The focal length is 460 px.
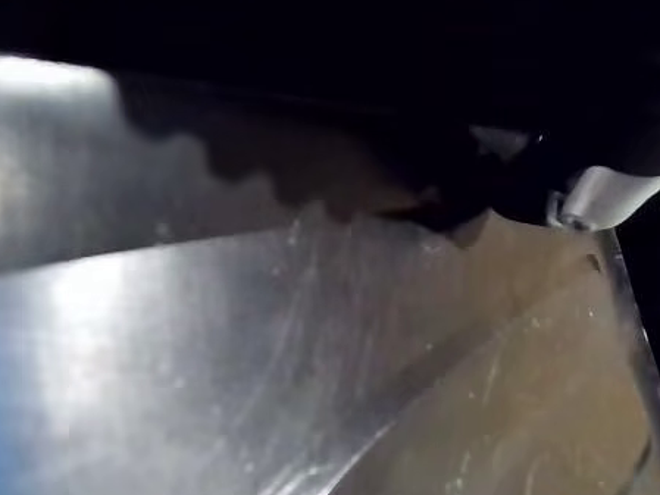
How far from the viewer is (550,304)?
15.8cm

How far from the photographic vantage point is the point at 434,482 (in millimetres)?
105

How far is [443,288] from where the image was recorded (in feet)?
0.388

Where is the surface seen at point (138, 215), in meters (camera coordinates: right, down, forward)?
(-0.029, -0.005, 0.074)

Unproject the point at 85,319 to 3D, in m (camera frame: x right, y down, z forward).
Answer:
(-0.035, 0.011, 0.068)

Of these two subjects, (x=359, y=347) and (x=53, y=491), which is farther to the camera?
(x=359, y=347)

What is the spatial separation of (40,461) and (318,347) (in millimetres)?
47

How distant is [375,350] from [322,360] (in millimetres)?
15

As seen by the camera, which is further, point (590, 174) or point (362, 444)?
point (362, 444)

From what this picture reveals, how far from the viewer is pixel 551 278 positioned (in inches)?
6.24

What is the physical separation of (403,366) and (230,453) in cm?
4.6

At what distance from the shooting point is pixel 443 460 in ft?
0.359

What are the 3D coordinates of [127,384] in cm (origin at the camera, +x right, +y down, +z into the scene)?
(-3.0, 2.1, 6.9)

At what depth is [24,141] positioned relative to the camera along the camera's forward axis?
6.8cm

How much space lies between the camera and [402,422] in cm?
10.2

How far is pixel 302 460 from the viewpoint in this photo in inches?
3.24

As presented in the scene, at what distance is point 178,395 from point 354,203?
0.137 feet

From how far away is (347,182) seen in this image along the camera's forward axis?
2.97 inches

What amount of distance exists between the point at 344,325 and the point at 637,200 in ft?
0.188

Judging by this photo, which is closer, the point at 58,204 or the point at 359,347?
the point at 58,204
